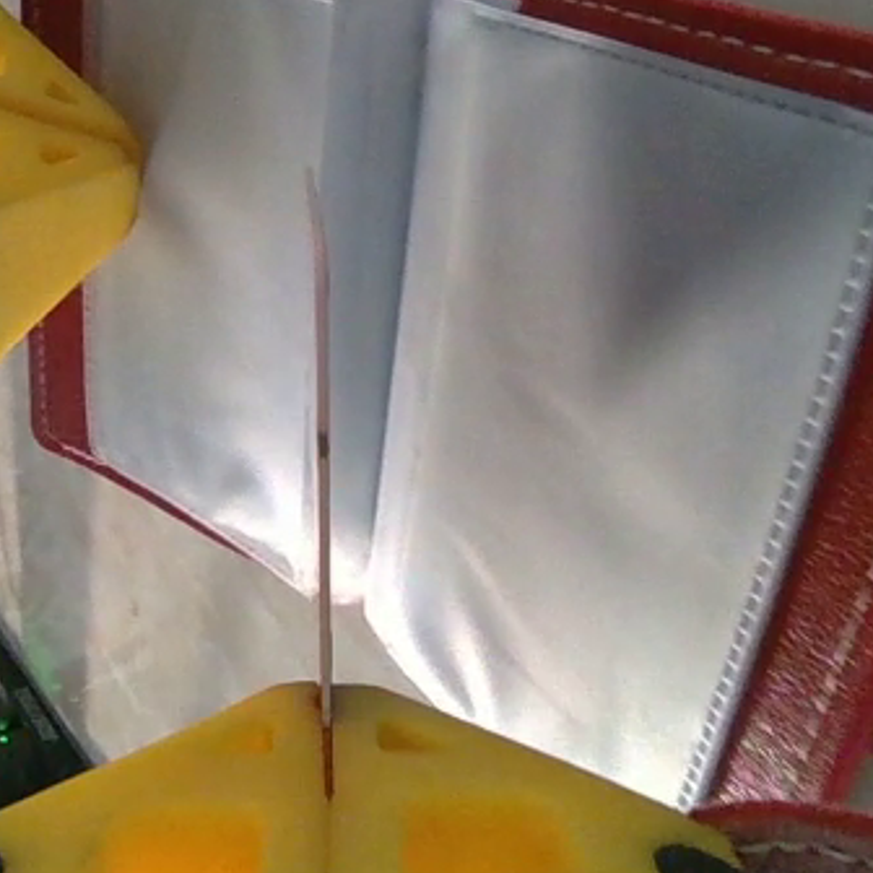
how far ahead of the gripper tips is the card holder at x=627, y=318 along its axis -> I'd say 0.027 meters.
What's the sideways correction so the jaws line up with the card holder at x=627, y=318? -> Just about 0.032 meters to the right.
